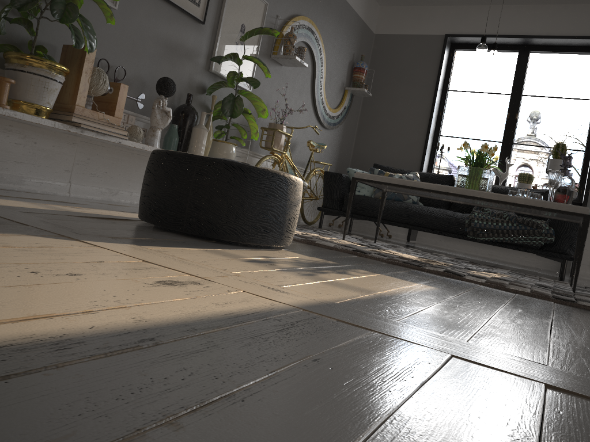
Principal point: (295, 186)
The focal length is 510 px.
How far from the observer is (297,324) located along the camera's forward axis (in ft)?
3.14

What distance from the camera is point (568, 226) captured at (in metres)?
4.05

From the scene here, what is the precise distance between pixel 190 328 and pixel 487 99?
38.2 meters

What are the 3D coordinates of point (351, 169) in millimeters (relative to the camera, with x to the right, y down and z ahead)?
(564, -168, 5114)

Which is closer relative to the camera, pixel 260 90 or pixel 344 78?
pixel 260 90

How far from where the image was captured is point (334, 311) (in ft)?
3.74

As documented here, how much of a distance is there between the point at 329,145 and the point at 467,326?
194 inches

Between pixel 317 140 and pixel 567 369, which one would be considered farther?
pixel 317 140

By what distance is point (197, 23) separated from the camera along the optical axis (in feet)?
12.4

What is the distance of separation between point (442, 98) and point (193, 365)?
633 cm

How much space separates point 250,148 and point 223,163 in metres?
2.62

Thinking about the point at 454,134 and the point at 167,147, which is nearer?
the point at 167,147

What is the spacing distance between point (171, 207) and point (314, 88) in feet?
12.1

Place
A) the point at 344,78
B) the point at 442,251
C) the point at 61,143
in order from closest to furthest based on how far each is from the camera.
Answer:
the point at 61,143 → the point at 442,251 → the point at 344,78

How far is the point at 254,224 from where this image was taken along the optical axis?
2.08 meters

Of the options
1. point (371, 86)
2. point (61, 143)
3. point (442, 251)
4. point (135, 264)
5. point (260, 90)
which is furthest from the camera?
point (371, 86)

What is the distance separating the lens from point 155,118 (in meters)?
3.29

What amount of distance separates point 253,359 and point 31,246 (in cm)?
78

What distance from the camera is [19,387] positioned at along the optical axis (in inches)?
19.4

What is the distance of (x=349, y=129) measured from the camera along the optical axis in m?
6.57

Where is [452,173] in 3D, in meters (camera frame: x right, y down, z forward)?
(11.27, -0.91, 36.44)

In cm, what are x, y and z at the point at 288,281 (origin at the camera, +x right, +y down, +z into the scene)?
(-2, 27, 145)

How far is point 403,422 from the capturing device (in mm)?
589
